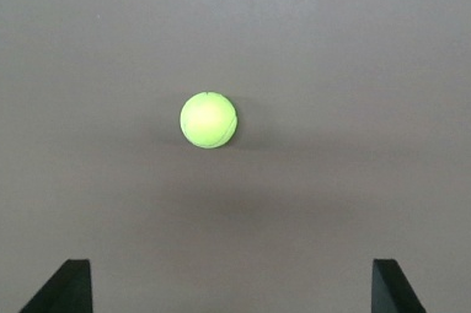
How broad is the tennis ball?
approximately 0.063 m
